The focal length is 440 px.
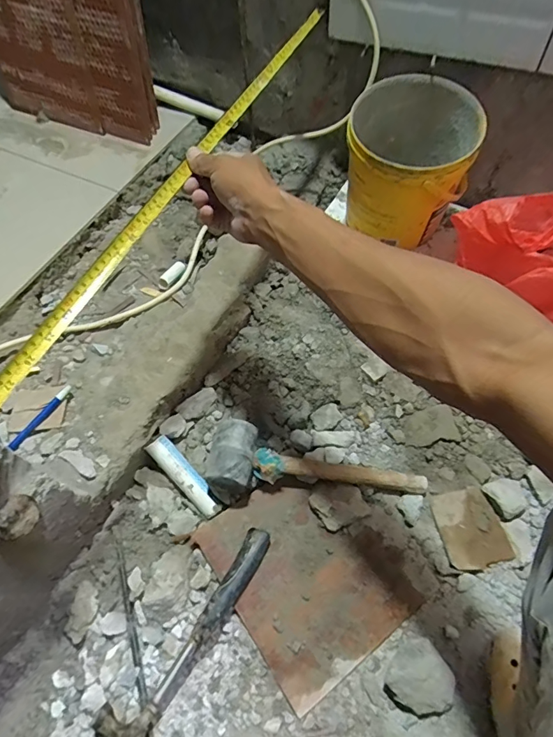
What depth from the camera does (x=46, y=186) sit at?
2.647ft

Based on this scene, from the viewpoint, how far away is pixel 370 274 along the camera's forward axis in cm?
34.1

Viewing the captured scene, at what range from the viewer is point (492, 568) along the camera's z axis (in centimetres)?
58.3

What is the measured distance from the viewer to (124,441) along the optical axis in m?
0.60

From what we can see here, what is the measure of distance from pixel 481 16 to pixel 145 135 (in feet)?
1.99

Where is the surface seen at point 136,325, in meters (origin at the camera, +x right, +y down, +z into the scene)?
(-0.230, -0.071, 0.722)

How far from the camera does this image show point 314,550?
0.59 meters

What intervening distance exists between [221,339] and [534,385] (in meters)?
0.52

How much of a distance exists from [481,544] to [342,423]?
9.80 inches

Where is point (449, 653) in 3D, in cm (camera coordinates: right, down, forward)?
(21.2, 35.1, 53.9)

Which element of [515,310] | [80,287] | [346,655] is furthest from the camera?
[346,655]

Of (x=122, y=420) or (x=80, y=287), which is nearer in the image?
(x=80, y=287)

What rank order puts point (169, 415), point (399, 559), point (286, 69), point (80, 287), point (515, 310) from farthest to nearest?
point (286, 69)
point (169, 415)
point (399, 559)
point (80, 287)
point (515, 310)

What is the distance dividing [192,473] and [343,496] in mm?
217

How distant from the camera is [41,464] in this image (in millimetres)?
573

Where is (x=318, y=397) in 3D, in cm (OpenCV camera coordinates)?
(6.7, 4.7, 69.8)

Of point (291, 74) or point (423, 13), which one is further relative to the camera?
point (291, 74)

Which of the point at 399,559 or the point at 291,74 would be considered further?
the point at 291,74

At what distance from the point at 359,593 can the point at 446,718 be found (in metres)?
0.15

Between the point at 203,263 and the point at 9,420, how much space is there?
399mm

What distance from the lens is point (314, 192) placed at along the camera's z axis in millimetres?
855

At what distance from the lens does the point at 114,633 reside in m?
0.54

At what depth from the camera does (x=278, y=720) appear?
0.49 meters
